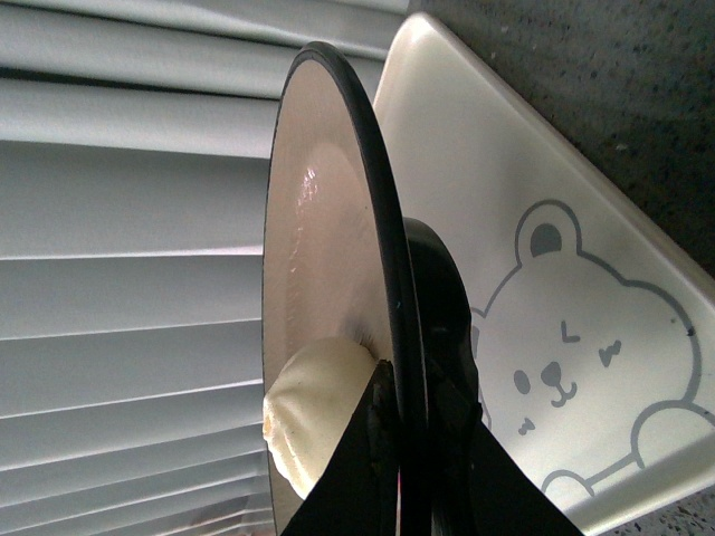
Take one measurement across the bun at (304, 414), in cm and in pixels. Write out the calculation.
Real size ≈ 5.0 cm
Edges: (277, 469), (342, 339)
Size in pixels = √((342 - 277)² + (469 - 339)²) = 145 px
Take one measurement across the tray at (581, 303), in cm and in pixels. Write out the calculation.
Real size ≈ 18.2 cm
Edges: (491, 70), (658, 507)
Size in pixels = √((658 - 491)² + (507 - 70)²) = 468 px
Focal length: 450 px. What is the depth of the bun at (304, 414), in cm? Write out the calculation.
Distance = focal length × real size / size in pixels = 450 × 5.0 / 145 = 15.5 cm
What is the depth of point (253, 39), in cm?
29.7
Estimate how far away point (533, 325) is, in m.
0.18
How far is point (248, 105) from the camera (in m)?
0.32
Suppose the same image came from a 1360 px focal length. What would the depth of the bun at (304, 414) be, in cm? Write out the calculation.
Distance = focal length × real size / size in pixels = 1360 × 5.0 / 145 = 46.9 cm
